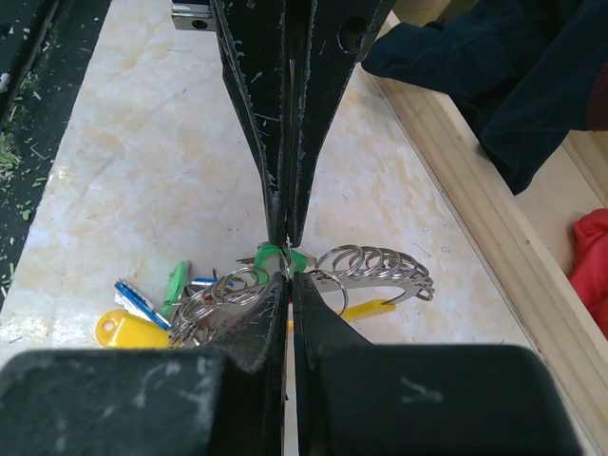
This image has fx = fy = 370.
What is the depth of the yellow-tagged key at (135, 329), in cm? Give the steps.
True span ≈ 3.7 cm
Opposite edges: (96, 329), (161, 329)
Apparent span = 161 - 96 = 65 px
Distance = focal length * true span / apparent span = 370 * 3.7 / 65 = 21.1 cm
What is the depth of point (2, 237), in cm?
23.0
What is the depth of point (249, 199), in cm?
28.1
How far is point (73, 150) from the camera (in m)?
0.249
